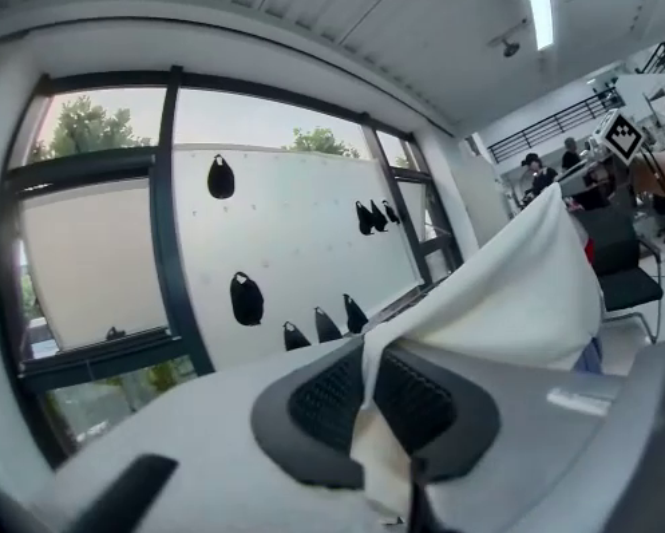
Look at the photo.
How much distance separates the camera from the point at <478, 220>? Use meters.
It's roughly 1.90 metres from the lens.

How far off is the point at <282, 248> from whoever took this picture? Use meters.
Its depth is about 1.11 metres.

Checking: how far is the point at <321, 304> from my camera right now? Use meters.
That's 1.18 metres.

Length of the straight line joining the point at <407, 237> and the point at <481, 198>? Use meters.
Best guess: 1.09 metres.

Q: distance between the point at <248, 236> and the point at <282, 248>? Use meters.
Close to 0.20 metres.

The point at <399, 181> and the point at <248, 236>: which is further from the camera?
The point at <399, 181> lies farther out.

